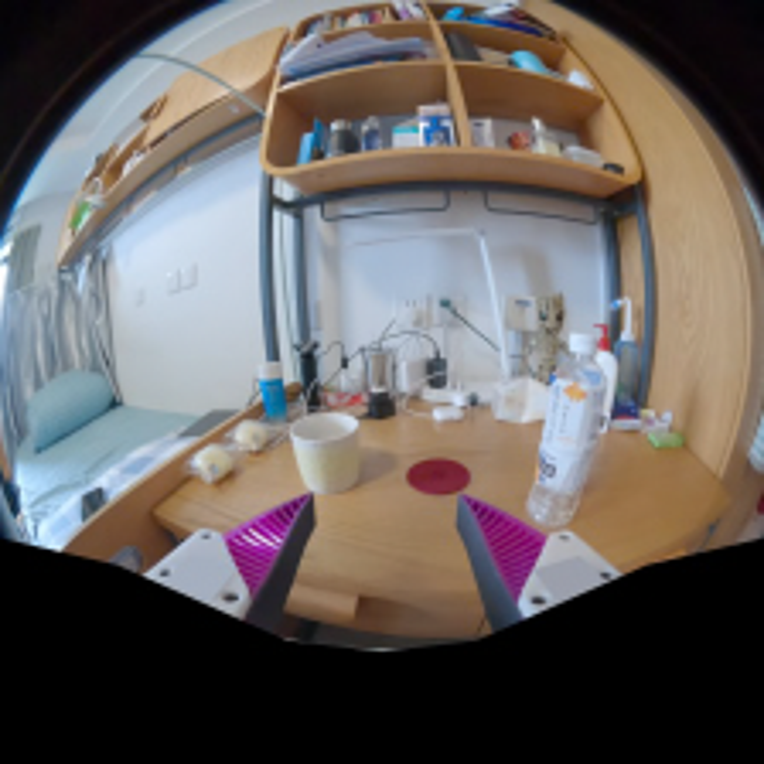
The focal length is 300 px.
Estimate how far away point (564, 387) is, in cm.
23.2
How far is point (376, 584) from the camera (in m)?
0.225
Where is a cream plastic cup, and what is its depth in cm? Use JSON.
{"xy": [325, 451], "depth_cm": 34.2}
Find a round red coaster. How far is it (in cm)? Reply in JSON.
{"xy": [438, 475], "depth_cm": 39.3}
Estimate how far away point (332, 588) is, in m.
0.221
